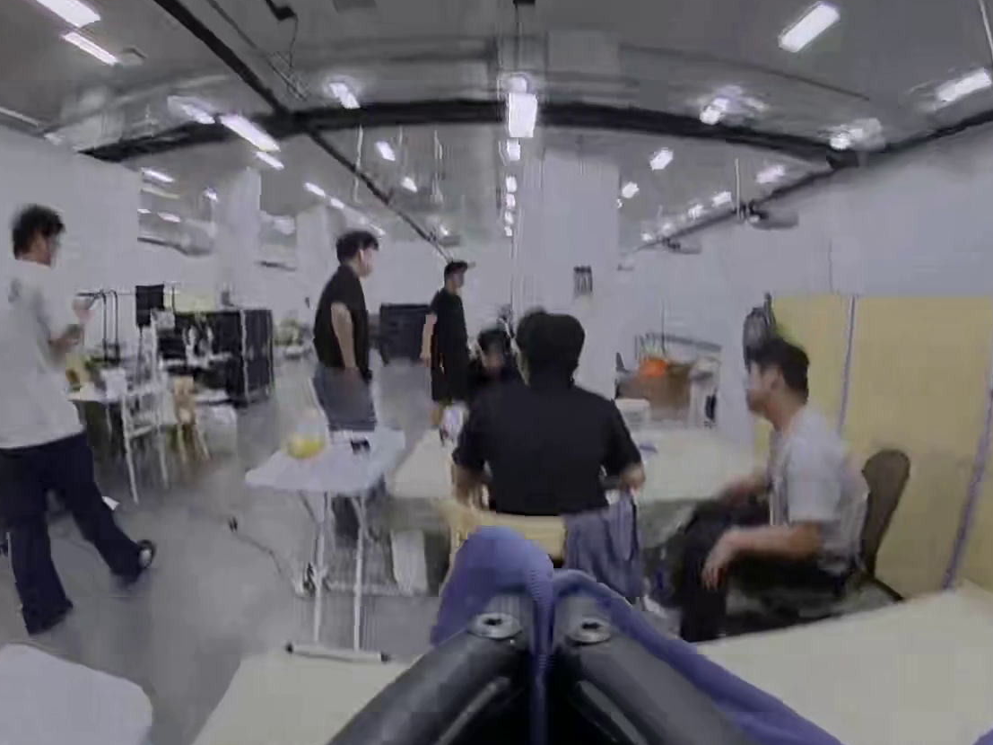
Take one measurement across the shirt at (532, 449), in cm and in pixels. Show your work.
Physical size: about 54.3 cm
Endpoints: (457, 448), (638, 451)
Size in the image = sqrt((638 - 457)^2 + (451 - 448)^2) = 181 px
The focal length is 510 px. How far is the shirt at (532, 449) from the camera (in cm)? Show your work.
Distance from the camera = focal length * physical size / size in the image = 510 * 54.3 / 181 = 153.0 cm
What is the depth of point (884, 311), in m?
2.162
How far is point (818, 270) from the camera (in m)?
3.273
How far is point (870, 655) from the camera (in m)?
0.929
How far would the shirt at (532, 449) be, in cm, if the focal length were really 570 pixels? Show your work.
Distance from the camera = focal length * physical size / size in the image = 570 * 54.3 / 181 = 171.0 cm
